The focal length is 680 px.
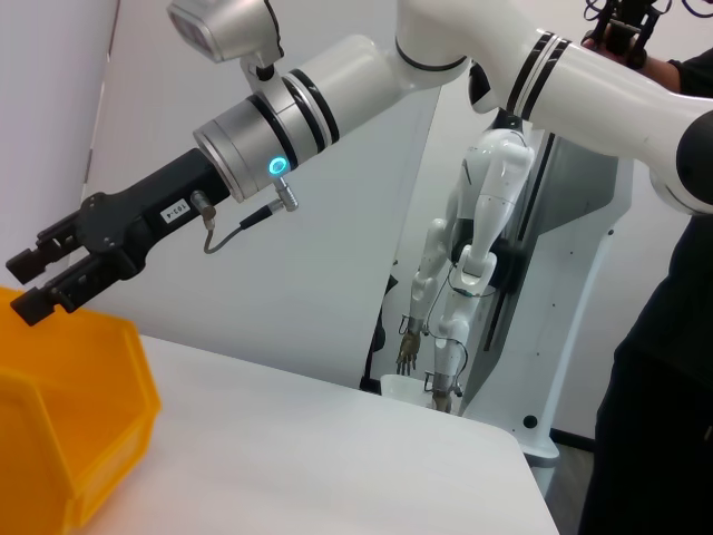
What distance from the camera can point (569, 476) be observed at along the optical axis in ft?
8.738

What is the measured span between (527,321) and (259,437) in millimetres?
1579

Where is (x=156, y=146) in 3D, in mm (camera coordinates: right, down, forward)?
(-237, -153, 839)

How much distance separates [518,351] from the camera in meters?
2.118

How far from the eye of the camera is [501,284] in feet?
6.945

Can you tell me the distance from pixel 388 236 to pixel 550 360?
1434mm

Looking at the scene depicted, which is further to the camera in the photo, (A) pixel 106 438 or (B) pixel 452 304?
(B) pixel 452 304

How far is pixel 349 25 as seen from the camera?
79.1cm

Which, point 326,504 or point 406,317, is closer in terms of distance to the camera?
point 326,504

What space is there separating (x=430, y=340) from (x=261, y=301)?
1.823 meters

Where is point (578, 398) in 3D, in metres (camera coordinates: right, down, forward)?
(0.977, 0.546, 2.916)

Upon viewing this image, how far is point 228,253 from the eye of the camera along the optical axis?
2.812 ft

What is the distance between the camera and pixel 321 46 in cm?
79.9

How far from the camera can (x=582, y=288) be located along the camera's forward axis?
205.7 cm

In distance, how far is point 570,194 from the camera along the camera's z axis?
2005 millimetres

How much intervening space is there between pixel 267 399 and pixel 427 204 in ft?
7.086

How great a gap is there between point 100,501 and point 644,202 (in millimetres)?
2693

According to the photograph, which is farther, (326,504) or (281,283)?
(281,283)

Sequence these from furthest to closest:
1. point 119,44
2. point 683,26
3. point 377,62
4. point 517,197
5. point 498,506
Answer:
point 683,26 → point 517,197 → point 119,44 → point 498,506 → point 377,62

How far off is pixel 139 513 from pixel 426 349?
86.37 inches

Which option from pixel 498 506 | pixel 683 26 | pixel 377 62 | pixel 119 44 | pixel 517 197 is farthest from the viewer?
pixel 683 26

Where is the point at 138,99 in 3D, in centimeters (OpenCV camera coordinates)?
(-25.6, -20.8, 83.0)

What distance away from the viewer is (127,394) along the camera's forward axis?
1.689 ft
